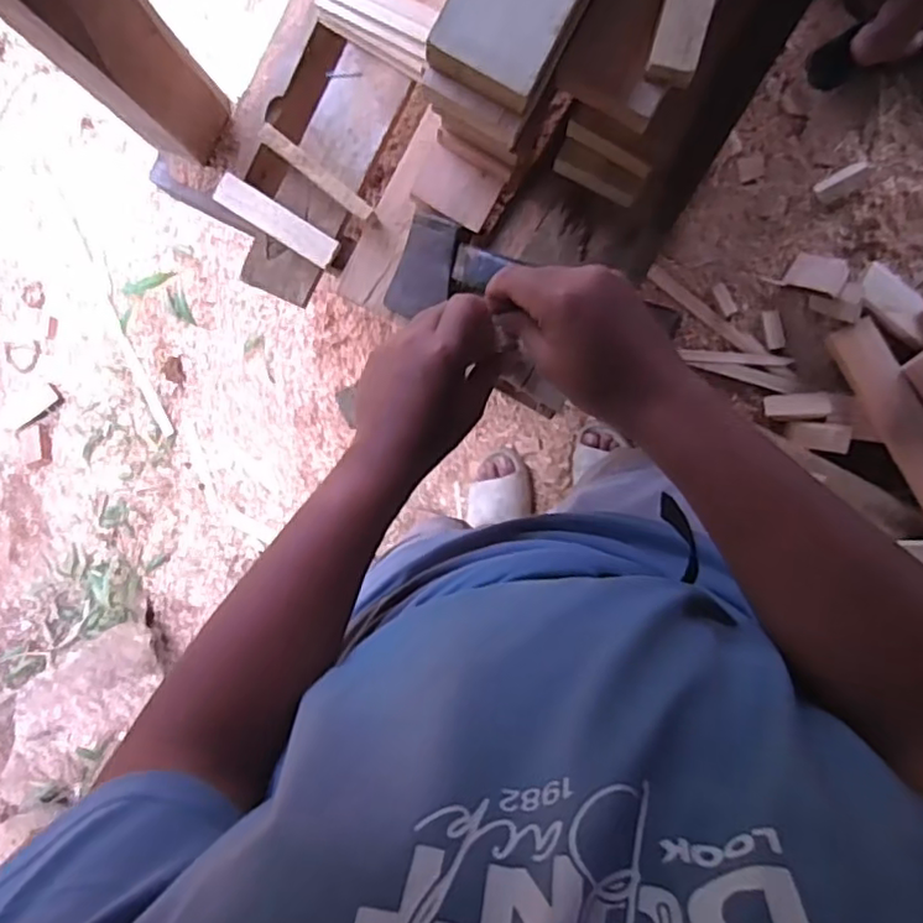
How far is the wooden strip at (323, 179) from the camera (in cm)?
70.1
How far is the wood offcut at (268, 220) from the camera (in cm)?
70.8
